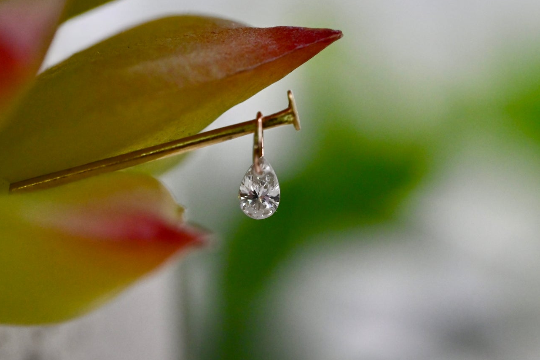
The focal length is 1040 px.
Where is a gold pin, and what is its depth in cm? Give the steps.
Pixel: (162, 150)
Opposite edges: (9, 189), (296, 114)
Size in the image = sqrt((296 - 9)**2 + (189 - 114)**2) = 297 px
Actual size ~ 1.8 cm
Depth = focal length * actual size / size in the image = 1040 * 1.8 / 297 = 6.3 cm
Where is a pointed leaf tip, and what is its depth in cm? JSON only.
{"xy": [136, 95], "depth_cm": 5.8}
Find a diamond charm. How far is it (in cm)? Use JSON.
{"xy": [260, 191], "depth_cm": 6.9}
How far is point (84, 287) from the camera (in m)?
0.055
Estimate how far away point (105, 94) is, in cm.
5.9
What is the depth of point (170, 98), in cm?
5.8
